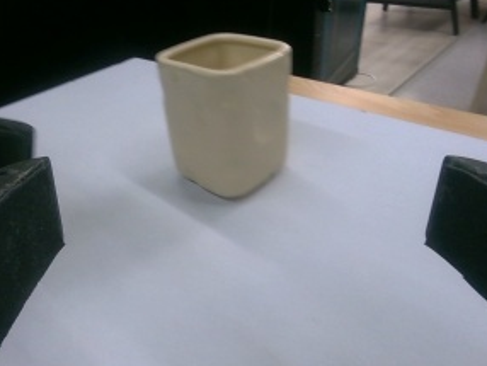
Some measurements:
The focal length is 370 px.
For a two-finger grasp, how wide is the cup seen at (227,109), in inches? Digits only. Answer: 3.8
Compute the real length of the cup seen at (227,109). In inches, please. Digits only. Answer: 5.4
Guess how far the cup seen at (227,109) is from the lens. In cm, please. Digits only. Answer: 25.0
